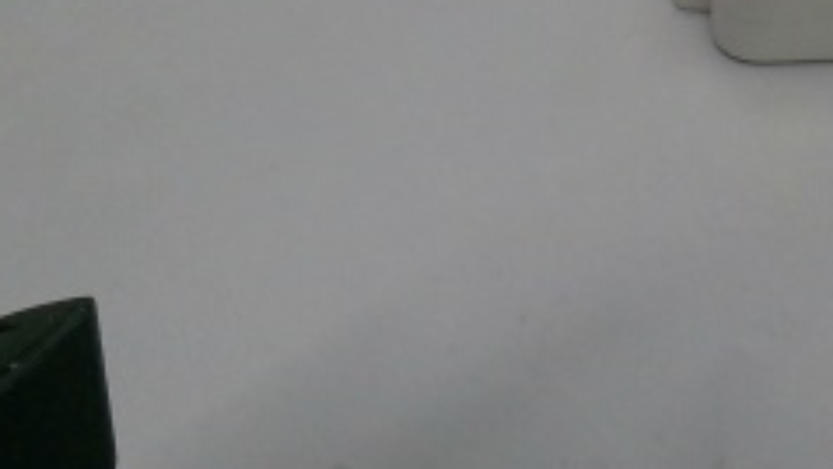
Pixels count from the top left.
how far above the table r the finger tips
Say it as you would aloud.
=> six centimetres
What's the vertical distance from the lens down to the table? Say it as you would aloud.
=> fifteen centimetres
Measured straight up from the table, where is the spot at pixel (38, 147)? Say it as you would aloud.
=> zero centimetres
